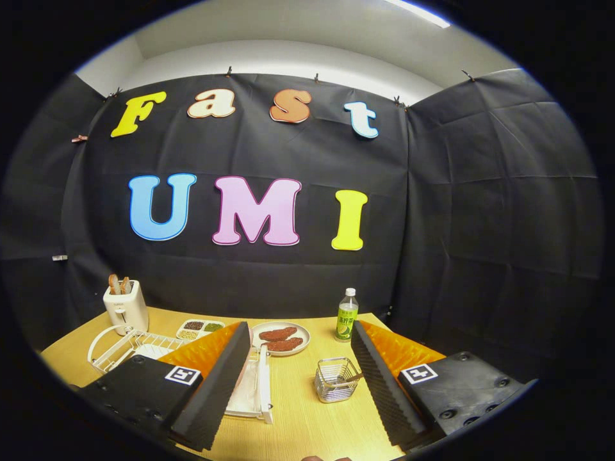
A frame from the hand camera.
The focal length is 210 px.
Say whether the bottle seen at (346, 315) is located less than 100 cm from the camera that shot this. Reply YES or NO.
YES

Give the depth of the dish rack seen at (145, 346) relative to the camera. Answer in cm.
about 38.8 cm

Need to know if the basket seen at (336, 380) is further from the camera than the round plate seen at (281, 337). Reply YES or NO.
NO

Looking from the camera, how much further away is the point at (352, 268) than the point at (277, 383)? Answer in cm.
about 56.2 cm

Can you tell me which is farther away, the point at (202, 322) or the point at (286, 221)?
the point at (286, 221)

